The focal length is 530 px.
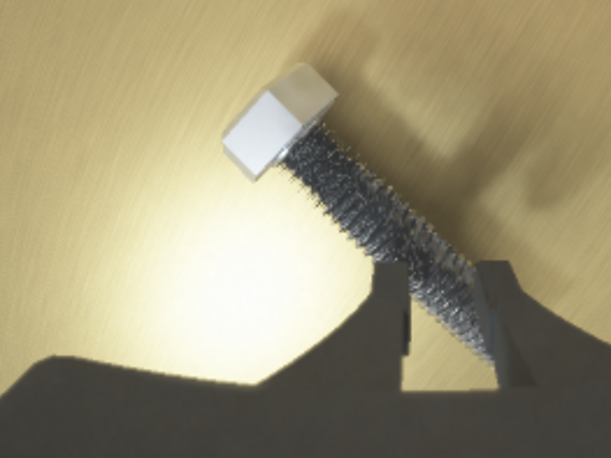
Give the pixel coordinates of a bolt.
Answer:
(351, 196)

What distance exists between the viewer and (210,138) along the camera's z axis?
0.166 metres

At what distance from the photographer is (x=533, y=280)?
0.157 meters

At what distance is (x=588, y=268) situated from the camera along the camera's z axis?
152 millimetres

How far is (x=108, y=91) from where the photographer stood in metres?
0.170

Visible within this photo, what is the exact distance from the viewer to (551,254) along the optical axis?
0.502ft

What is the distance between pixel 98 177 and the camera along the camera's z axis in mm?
182

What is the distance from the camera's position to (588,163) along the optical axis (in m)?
0.141
